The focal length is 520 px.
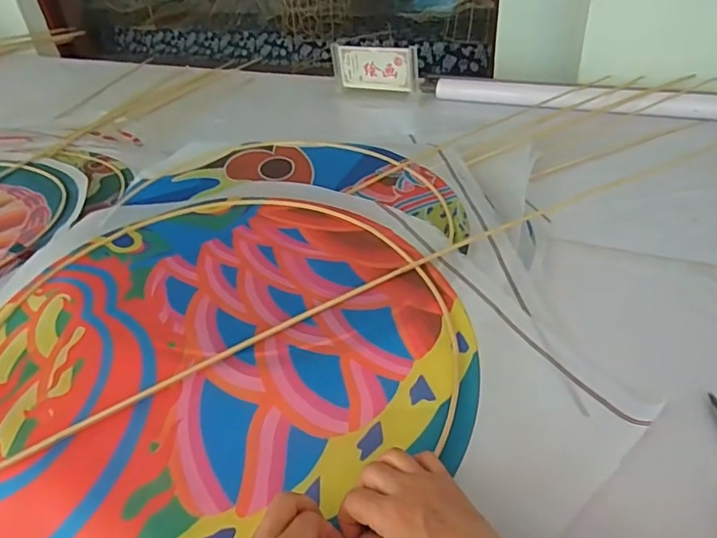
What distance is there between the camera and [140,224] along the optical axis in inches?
27.97

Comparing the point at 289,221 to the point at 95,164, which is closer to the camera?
the point at 289,221

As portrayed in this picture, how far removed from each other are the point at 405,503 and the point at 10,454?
354 mm

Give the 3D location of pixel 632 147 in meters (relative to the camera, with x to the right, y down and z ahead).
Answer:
(0.495, -0.218, 0.930)

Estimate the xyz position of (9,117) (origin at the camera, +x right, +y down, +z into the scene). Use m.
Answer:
(-1.122, -0.485, 1.660)

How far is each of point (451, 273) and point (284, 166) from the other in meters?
0.385

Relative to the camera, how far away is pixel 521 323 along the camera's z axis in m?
0.568

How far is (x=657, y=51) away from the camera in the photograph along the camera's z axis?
3.622 feet

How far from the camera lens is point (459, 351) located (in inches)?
20.98

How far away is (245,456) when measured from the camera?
0.454 meters

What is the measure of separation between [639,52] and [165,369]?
115.6 centimetres

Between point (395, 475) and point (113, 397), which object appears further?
point (113, 397)

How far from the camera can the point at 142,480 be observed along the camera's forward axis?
0.440 meters

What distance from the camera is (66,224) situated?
2.563ft

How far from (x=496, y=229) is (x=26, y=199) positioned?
76.3cm

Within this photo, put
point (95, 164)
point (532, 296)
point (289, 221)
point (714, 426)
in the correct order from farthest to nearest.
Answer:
point (95, 164)
point (289, 221)
point (532, 296)
point (714, 426)

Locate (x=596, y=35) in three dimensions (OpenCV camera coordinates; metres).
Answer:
(0.527, -0.515, 1.142)

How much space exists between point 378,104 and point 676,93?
64.6cm

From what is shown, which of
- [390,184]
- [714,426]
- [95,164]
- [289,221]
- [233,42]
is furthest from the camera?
[233,42]

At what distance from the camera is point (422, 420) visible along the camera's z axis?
0.478 meters

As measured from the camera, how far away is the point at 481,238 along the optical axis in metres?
0.681

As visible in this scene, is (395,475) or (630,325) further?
(630,325)

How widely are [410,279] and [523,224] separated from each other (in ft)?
0.714
